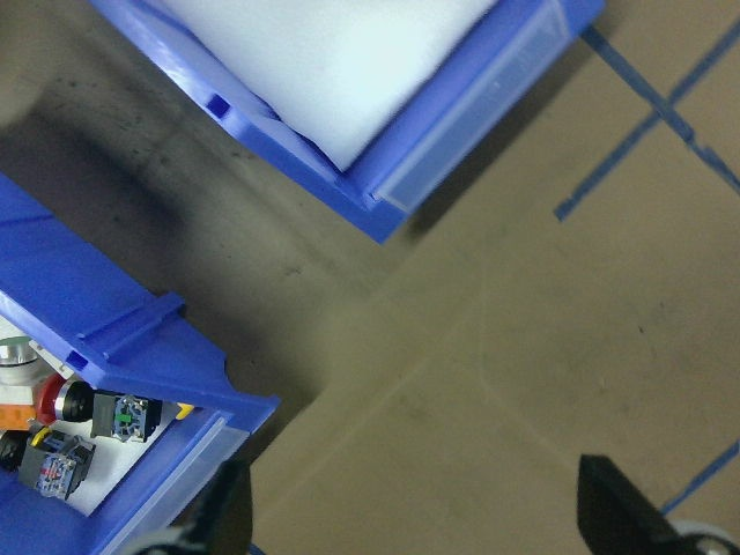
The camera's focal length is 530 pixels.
From where the camera sits, does pixel (509,289) lie nearer than pixel (22,253)?
Answer:
no
Measure pixel (326,251) to pixel (520,411), straight line.
Answer:
~7.7 in
the depth at pixel (326,251)?
Answer:
~15.8 in
Judge whether pixel (474,522) lies more than 10 in away from the camera.
Answer:
yes
what depth is pixel (119,429) at
Answer:
~15.1 in
Less than 30 in between the lens and pixel (406,272)?
Answer:
yes
In this photo, does pixel (520,411) lie less than 20 in from the point the shot was taken from?
Answer:
yes
